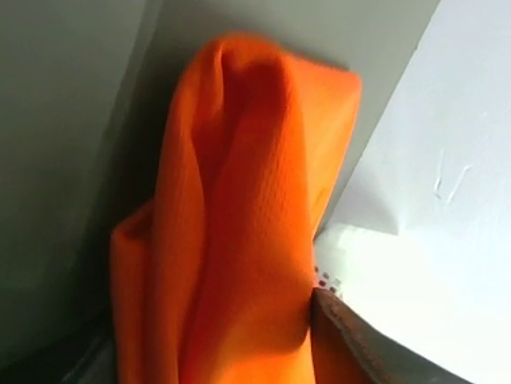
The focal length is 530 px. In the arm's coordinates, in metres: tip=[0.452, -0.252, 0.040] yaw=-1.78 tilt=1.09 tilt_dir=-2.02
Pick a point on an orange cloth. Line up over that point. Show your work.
Orange cloth: at (211, 264)
Going straight down, the gripper lands at: (159, 268)
Gap right in the picture ≈ -0.004 m
Gap up in the picture ≈ 0.031 m
Picture right, in the arm's axes = (cos(yaw), sin(yaw)) = (cos(-1.78), sin(-1.78)) = (-0.208, -0.978)
Picture up, in the arm's axes = (-sin(yaw), cos(yaw)) = (0.978, -0.208)
Move = gap right · picture right + gap up · picture up = -0.004 · (-0.208, -0.978) + 0.031 · (0.978, -0.208) = (0.031, -0.003) m
New position = tip + move = (0.452, -0.252) + (0.031, -0.003) = (0.483, -0.255) m
Length of the move = √(0.031² + (-0.003)²) = 0.031 m
Lined up before the move (within 0.02 m)? 0.031 ≥ 0.02, so no
